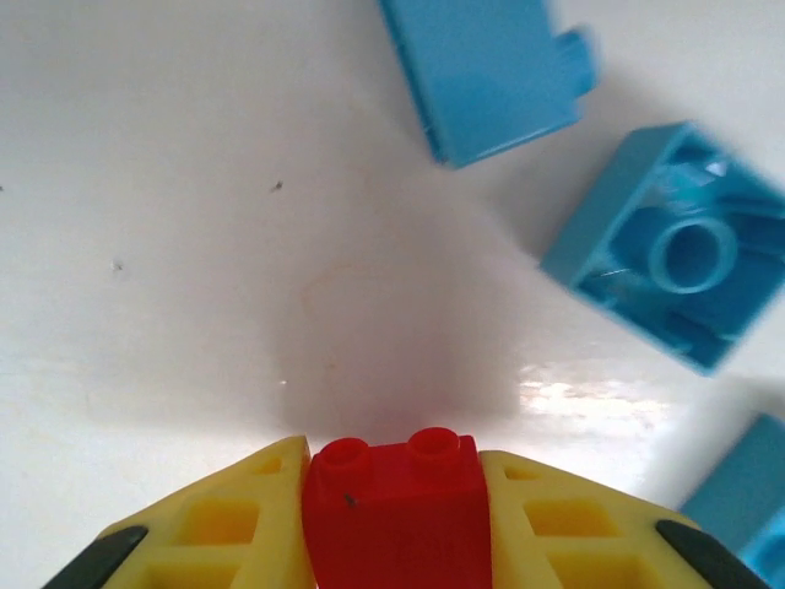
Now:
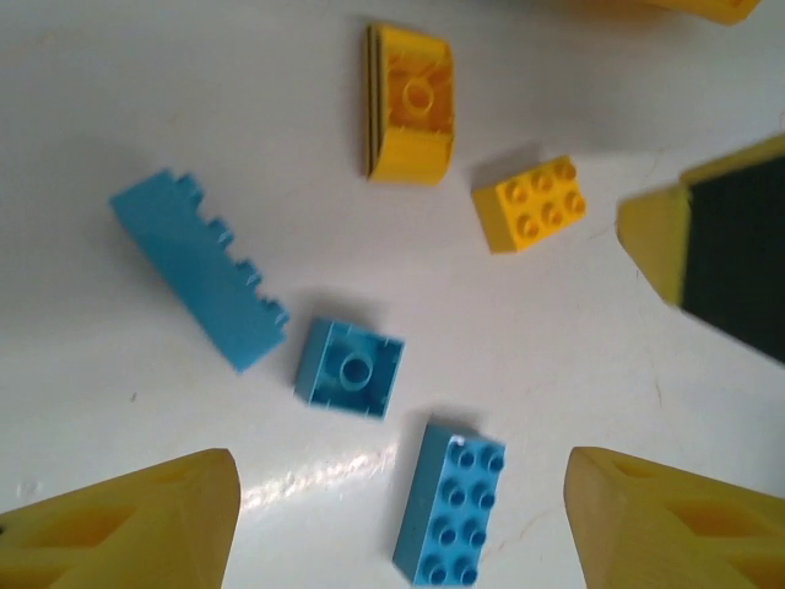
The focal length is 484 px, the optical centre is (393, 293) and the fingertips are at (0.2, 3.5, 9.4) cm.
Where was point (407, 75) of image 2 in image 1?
out of view
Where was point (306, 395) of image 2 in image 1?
[562, 277]
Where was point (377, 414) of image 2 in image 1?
[702, 362]
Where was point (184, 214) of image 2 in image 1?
out of view
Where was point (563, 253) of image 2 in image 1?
out of view
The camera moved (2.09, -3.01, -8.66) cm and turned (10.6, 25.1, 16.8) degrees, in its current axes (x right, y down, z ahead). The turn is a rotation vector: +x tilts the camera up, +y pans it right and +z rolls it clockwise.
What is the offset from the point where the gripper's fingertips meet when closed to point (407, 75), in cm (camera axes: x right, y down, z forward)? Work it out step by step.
In image 1: out of view, so can't triangulate
Depth by eye ≈ 18.8 cm
Right of the camera = (x − centre x) × depth ÷ focal length = (407 − 393) × 18.8 ÷ 484 = 0.5 cm
Down from the camera = (y − centre y) × depth ÷ focal length = (75 − 293) × 18.8 ÷ 484 = -8.5 cm
From the fingertips = (right, down, depth) − fingertips = (0.5, -8.5, 18.8) − (0.2, 3.5, 9.4) = (0.3, -12.0, 9.4) cm
Between the fingers? no
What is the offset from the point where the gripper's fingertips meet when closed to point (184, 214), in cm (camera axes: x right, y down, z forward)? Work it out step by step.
In image 1: out of view, so can't triangulate
Depth by eye ≈ 14.2 cm
Right of the camera = (x − centre x) × depth ÷ focal length = (184 − 393) × 14.2 ÷ 484 = -6.1 cm
Down from the camera = (y − centre y) × depth ÷ focal length = (214 − 293) × 14.2 ÷ 484 = -2.3 cm
From the fingertips = (right, down, depth) − fingertips = (-6.1, -2.3, 14.2) − (0.2, 3.5, 9.4) = (-6.3, -5.8, 4.8) cm
Between the fingers? no
